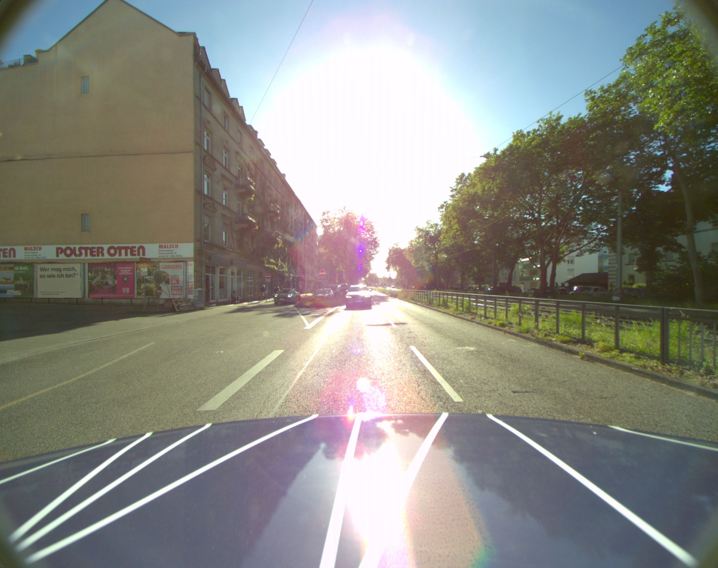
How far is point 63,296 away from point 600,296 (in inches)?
1819

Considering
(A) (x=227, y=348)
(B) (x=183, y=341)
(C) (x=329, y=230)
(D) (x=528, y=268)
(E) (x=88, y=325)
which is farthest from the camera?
(D) (x=528, y=268)

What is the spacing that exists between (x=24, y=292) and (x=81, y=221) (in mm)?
6950

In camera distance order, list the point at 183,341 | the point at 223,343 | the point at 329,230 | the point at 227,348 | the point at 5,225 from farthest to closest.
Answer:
1. the point at 329,230
2. the point at 5,225
3. the point at 183,341
4. the point at 223,343
5. the point at 227,348

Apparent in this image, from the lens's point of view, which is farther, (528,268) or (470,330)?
(528,268)

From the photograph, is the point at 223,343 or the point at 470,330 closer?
the point at 223,343

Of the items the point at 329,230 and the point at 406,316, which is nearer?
the point at 406,316

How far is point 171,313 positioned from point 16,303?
48.4 feet

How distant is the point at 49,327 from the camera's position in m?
10.4

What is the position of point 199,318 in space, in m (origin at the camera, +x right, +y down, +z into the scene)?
(-9.13, 1.79, 14.32)

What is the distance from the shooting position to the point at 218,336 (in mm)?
9160

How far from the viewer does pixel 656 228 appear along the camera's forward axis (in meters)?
22.2

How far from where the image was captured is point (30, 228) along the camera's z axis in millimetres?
18918

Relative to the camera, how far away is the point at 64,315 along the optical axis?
1392cm

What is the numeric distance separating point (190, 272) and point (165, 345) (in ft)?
38.3

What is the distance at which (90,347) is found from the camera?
7870 millimetres

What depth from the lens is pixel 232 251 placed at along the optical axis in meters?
22.7

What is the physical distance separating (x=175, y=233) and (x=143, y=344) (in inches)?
496

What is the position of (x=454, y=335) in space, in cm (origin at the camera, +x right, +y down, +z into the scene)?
(301, 154, 804)

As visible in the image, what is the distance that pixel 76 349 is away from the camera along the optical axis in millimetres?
7716

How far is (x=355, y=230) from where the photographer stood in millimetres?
54045

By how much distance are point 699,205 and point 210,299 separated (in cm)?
4232

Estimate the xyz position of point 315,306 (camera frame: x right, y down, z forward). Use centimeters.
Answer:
(-347, 152, 1963)
